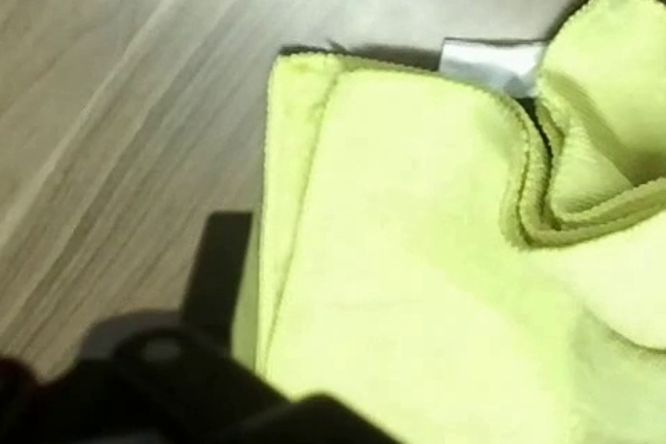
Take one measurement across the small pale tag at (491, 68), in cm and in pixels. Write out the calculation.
Actual size ≈ 3.3 cm
Edge pixels: (437, 66), (538, 70)
Apparent size = √((538 - 437)² + (70 - 66)²) = 101 px
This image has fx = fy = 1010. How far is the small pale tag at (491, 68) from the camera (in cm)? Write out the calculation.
Depth = focal length × actual size / apparent size = 1010 × 3.3 / 101 = 33.0 cm
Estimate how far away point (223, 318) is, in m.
0.126
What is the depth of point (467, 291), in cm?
36.2
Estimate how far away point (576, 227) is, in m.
0.306
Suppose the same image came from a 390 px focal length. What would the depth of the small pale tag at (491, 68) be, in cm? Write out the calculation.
Depth = focal length × actual size / apparent size = 390 × 3.3 / 101 = 12.7 cm
